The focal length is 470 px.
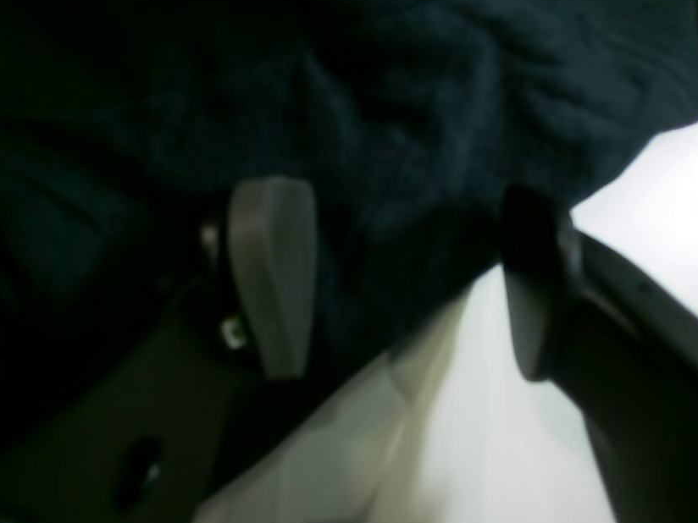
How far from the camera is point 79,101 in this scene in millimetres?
126

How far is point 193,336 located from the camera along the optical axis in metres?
0.08

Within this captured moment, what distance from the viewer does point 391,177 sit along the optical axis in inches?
4.49

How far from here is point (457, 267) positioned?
4.51 inches

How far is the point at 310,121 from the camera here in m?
0.12

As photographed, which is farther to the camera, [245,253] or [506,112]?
[506,112]

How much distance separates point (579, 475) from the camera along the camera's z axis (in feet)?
0.40

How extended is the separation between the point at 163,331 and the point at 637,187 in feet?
0.40

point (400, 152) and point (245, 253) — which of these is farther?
point (400, 152)

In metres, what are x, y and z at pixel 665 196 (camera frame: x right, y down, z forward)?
(0.088, -0.018, 0.119)

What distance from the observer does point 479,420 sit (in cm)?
12.2

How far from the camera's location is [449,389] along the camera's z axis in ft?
0.40

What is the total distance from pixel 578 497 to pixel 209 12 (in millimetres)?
162

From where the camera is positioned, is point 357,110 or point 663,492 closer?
point 663,492

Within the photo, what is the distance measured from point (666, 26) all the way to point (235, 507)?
0.17 m

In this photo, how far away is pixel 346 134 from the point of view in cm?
11.9

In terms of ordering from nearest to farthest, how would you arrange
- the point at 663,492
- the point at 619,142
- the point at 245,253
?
the point at 663,492 < the point at 245,253 < the point at 619,142

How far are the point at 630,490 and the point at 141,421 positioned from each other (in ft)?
0.24

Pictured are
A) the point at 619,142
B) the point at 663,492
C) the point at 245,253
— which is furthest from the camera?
the point at 619,142

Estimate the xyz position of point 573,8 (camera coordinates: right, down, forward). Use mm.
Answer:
(60, -68, 116)

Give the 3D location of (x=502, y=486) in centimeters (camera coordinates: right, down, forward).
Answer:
(4.2, 6.1, 12.2)

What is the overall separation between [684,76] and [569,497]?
118 mm

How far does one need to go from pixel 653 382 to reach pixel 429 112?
0.255 feet
